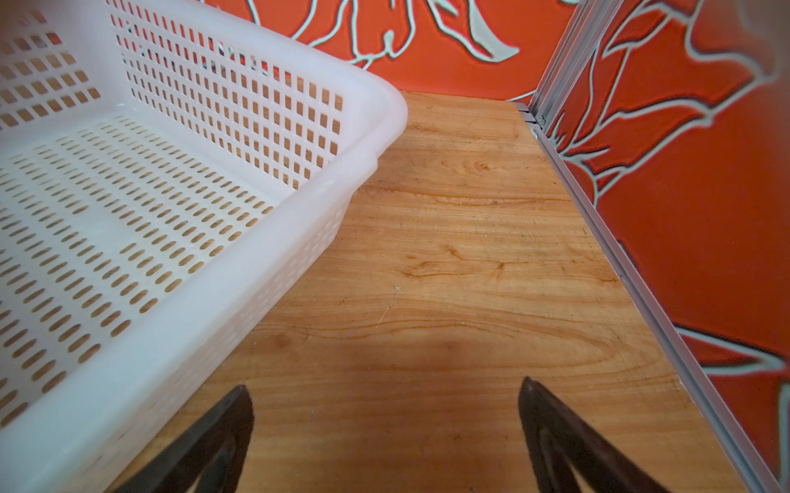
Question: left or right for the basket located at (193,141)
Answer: I'd say left.

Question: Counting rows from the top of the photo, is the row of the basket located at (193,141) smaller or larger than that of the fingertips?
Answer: The row number is smaller for the basket located at (193,141).

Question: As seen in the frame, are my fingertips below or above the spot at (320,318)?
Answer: In the frame, the fingertips are below the spot at (320,318).

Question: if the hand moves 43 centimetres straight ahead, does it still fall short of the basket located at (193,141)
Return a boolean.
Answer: False

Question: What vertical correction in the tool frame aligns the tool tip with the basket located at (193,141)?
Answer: You need 5.1 centimetres up.

